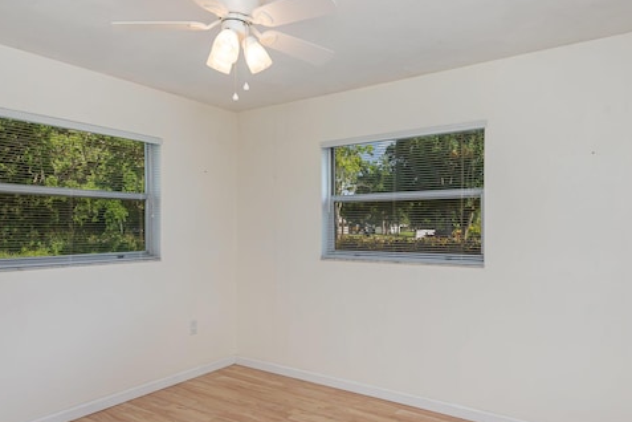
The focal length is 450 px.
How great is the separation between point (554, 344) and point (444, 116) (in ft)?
5.47

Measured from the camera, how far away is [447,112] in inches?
123

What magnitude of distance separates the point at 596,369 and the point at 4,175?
12.4 feet

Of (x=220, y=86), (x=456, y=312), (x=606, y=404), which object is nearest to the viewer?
(x=606, y=404)

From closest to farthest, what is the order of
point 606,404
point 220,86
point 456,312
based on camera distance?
point 606,404 < point 456,312 < point 220,86

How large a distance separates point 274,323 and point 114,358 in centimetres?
131

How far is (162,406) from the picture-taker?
332 centimetres

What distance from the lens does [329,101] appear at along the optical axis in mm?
3778

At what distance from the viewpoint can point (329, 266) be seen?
3730mm

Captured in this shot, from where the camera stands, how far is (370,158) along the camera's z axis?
365 centimetres

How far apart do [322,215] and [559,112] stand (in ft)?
6.34

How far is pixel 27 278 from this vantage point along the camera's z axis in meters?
2.96

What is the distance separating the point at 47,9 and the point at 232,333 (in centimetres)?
295

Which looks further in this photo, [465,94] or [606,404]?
[465,94]

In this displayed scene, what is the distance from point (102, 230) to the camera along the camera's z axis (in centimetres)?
348

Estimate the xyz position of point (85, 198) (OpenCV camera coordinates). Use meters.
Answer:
(-1.66, -0.08, 3.38)

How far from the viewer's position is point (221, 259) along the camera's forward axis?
4.25 metres

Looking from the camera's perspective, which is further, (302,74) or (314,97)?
(314,97)

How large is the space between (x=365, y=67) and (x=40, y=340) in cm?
279

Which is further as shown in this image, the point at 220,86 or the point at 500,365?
the point at 220,86

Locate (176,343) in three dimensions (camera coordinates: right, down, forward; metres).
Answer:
(-1.17, 1.12, 3.84)

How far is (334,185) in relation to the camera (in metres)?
3.90

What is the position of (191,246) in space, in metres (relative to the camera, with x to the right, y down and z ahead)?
(-1.08, 0.31, 3.98)
